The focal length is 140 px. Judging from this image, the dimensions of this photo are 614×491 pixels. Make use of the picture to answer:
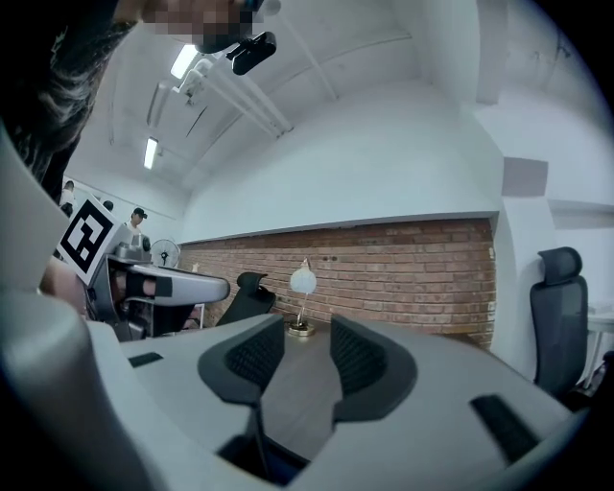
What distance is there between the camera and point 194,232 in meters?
2.391

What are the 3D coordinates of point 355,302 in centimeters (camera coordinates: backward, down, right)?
(-84.5, 37.4, 30.5)

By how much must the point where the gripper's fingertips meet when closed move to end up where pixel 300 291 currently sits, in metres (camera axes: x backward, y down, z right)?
(-0.588, 0.184, -0.023)

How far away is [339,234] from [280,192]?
67.8cm

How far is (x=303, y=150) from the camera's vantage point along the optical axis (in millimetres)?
1275

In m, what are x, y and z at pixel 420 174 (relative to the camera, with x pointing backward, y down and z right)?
(-0.690, -0.421, 0.690)

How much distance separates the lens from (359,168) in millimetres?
918

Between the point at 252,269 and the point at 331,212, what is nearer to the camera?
the point at 331,212

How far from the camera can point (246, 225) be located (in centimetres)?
144.2

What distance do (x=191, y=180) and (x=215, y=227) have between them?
2467 mm

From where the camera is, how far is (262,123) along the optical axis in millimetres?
1415

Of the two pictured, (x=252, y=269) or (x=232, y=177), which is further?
(x=232, y=177)

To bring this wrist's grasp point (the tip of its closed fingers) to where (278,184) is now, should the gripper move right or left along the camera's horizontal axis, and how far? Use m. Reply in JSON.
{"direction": "left", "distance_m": 0.266}

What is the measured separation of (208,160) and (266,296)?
3.064 metres

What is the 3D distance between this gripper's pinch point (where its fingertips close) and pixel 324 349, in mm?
567

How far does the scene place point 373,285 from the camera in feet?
2.672

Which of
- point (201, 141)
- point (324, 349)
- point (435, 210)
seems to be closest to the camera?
point (324, 349)

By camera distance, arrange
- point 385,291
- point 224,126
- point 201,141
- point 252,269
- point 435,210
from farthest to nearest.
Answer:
point 201,141
point 224,126
point 252,269
point 385,291
point 435,210

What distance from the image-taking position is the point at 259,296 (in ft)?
3.309

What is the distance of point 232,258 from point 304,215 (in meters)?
1.155

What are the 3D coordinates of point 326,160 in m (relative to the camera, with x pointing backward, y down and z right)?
(-1.089, -0.683, 0.163)

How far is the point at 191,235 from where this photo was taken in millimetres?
2464

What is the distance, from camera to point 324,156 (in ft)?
3.653

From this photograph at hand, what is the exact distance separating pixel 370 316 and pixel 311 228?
72.2 cm

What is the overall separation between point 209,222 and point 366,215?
2.264 metres

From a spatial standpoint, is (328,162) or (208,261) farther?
(208,261)

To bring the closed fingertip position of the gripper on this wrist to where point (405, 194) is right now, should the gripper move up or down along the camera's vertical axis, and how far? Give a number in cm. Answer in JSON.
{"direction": "up", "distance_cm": 34.0}
